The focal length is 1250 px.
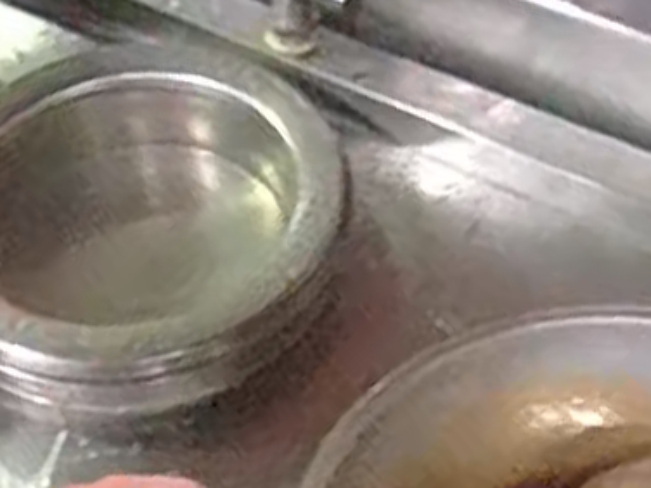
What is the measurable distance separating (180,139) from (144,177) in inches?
1.53

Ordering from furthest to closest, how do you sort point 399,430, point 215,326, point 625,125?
point 625,125
point 215,326
point 399,430

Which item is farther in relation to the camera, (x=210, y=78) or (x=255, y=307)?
(x=210, y=78)

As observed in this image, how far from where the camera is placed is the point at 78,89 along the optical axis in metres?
0.92

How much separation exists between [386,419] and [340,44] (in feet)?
1.25

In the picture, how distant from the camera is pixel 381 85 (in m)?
0.95

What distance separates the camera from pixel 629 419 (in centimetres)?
66.8

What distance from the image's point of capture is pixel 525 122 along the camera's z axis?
0.92 meters

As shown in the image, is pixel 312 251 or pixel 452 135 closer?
pixel 312 251

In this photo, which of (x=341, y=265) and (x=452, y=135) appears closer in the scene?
(x=341, y=265)

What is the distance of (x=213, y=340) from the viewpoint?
2.530 feet

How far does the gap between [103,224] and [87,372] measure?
171 millimetres

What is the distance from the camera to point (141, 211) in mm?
910

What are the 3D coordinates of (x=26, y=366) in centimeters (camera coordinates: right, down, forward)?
(-18.5, 7.6, 76.7)

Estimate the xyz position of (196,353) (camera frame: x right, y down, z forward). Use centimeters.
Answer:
(-8.0, 6.8, 77.1)

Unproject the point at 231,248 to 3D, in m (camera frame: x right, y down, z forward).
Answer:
(-0.065, 0.003, 0.863)

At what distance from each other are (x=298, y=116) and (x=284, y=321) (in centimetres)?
16.5

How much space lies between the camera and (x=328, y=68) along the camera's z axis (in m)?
0.95

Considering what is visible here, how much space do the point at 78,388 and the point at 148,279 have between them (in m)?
0.13

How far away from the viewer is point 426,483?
0.66 metres

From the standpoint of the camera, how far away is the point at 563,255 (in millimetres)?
907

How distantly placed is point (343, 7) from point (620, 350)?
37.2cm

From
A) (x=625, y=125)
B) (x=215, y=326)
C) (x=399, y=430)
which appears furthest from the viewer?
(x=625, y=125)
